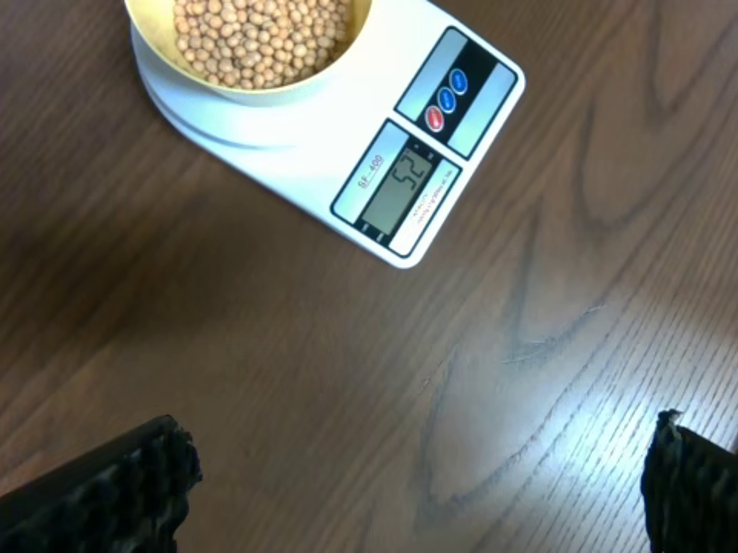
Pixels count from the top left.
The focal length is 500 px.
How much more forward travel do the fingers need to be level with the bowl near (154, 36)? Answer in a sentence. The bowl near (154, 36) is 196 millimetres ahead.
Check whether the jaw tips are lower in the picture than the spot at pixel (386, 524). Nope.
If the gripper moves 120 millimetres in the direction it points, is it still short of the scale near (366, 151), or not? Yep
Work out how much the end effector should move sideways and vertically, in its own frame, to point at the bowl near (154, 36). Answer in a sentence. In the gripper's frame, pointing the fingers straight at the bowl near (154, 36) calls for a shift of 130 millimetres to the left and 72 millimetres up.
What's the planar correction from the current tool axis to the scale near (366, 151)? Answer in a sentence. Go 34 millimetres to the left and 8 millimetres up.
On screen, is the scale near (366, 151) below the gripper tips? Nope.
